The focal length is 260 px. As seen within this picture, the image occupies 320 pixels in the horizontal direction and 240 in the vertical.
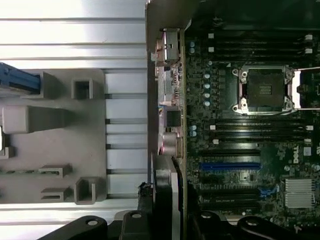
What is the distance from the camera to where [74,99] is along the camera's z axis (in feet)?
1.19

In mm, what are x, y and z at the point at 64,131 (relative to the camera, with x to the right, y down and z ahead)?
(-148, 19, 402)

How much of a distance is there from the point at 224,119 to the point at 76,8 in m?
0.29

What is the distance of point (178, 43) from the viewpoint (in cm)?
13.1

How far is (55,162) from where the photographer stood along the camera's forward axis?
403 millimetres

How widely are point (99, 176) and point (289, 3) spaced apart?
34.3 centimetres

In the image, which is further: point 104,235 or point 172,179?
point 172,179

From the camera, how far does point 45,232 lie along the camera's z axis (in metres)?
0.41

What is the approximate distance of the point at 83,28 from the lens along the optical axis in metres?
0.40

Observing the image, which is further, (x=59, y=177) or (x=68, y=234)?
(x=59, y=177)

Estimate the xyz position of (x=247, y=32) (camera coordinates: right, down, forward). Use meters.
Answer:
(0.131, -0.132, 0.393)

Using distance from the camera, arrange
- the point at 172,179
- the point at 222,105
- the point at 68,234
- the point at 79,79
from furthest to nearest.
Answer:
the point at 222,105, the point at 79,79, the point at 172,179, the point at 68,234

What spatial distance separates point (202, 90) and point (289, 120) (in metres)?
0.14

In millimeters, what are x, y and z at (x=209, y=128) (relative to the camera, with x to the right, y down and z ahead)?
(74, 13, 391)

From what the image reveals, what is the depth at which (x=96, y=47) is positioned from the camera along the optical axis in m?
0.41

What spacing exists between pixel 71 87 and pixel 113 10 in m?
0.14

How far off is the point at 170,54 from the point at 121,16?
12.17 inches

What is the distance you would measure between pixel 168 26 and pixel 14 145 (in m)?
0.37

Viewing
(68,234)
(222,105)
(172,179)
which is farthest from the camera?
(222,105)

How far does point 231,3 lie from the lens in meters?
0.28

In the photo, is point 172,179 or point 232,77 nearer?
point 172,179

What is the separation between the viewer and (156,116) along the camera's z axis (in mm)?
392

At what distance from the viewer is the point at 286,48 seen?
1.299ft
